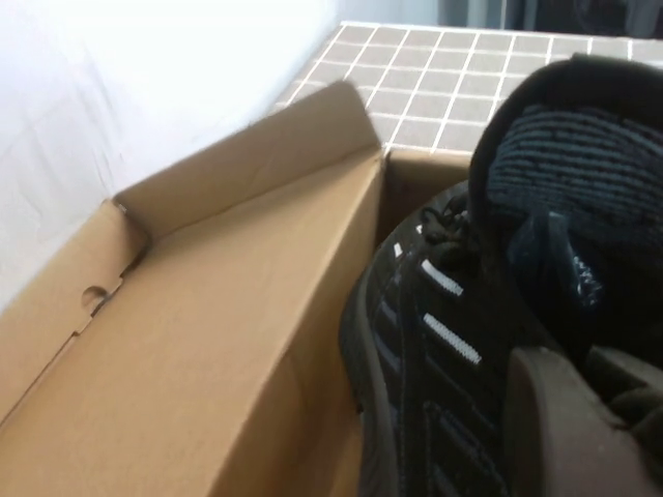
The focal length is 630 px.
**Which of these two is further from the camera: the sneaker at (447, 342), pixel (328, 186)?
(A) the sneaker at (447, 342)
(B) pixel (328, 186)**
B

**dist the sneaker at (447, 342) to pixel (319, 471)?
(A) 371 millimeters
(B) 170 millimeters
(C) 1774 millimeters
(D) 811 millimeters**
B

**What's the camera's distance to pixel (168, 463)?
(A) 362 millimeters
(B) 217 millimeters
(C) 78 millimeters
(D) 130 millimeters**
B

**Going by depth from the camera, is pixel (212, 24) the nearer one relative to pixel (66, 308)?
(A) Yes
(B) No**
B

